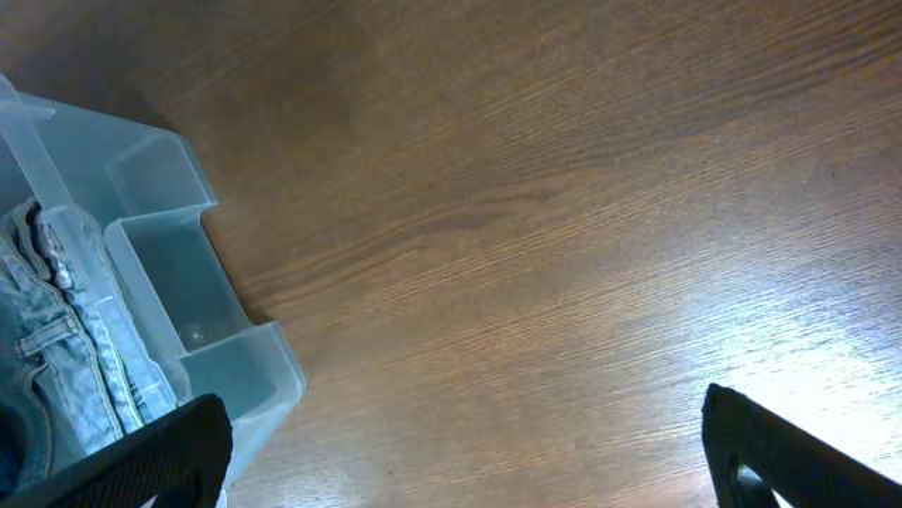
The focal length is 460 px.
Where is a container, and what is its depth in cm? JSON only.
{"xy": [86, 160], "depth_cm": 32.8}
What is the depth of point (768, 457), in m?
0.068
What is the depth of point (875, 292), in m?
0.281
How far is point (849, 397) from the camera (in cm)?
29.3
